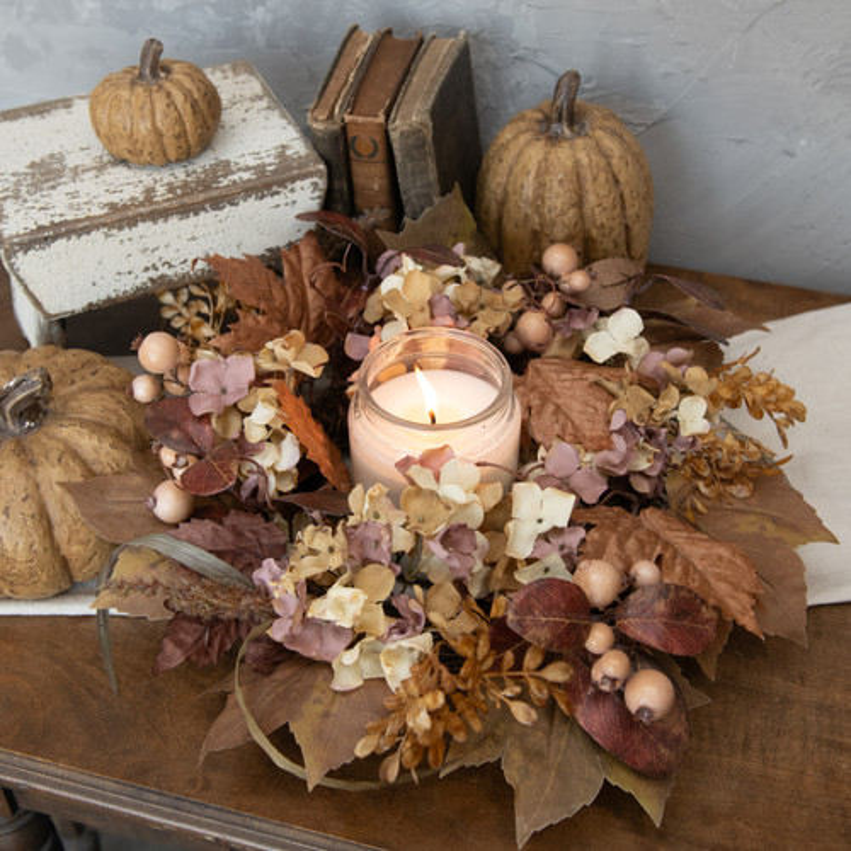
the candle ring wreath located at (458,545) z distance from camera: 77 cm
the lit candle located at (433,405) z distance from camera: 84 cm
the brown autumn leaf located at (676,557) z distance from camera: 80 cm
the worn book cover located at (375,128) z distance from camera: 97 cm
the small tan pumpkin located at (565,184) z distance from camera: 98 cm
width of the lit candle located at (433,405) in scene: 9 cm
